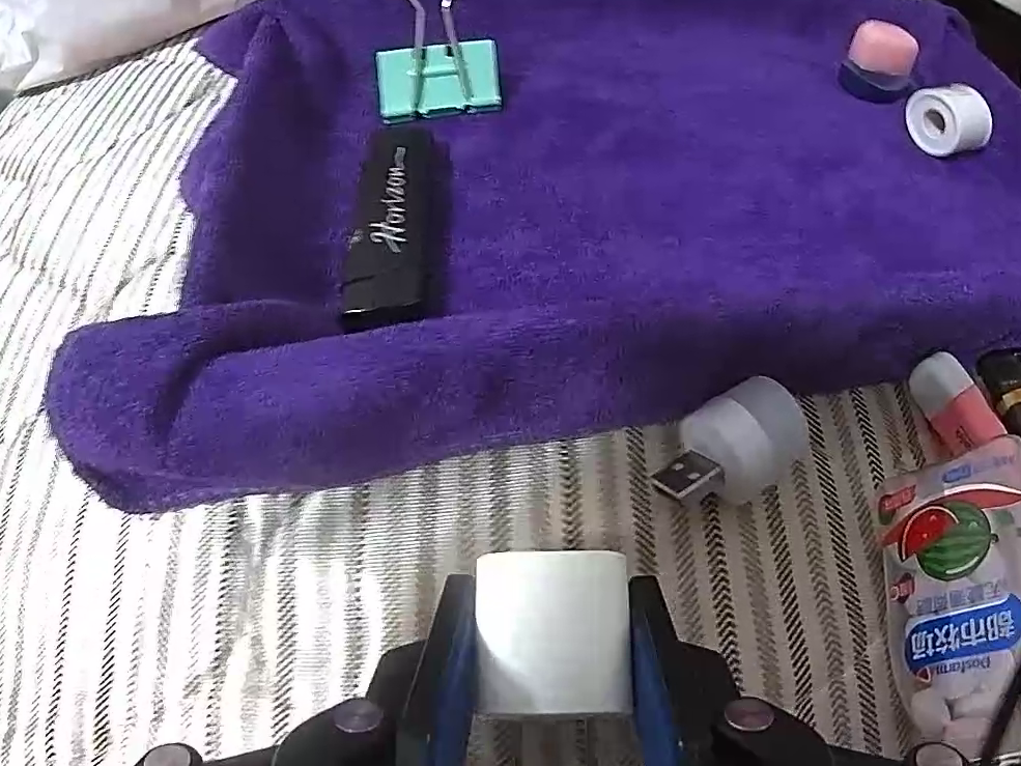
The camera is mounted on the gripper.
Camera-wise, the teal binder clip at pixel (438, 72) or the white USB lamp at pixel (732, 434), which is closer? the white USB lamp
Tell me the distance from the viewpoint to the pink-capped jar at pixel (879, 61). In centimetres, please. 21.6cm
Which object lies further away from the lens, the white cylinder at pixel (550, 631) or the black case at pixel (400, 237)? the black case
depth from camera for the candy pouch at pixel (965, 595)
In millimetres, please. 105mm
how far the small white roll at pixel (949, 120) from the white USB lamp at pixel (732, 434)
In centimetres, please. 19.3cm
